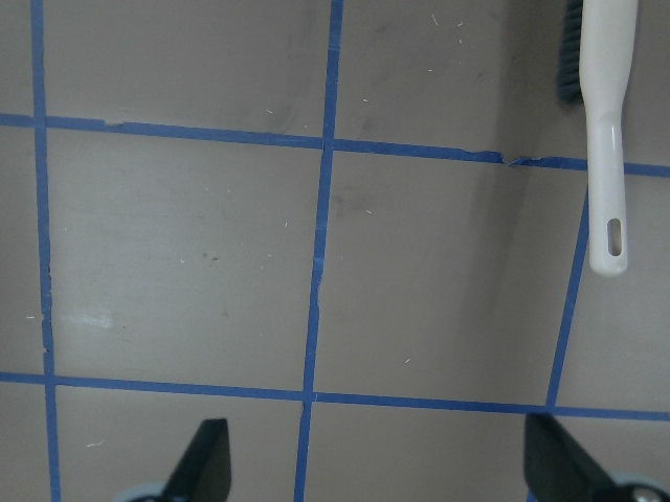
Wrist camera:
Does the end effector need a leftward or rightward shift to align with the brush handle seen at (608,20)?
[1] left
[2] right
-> 2
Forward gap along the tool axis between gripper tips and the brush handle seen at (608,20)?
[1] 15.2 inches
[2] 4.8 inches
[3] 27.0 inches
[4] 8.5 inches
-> 4
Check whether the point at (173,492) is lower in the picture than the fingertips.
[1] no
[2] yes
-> 2
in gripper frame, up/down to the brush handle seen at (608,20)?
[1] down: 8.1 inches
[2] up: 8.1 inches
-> 2
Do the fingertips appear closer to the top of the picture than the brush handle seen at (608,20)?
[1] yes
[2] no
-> 2
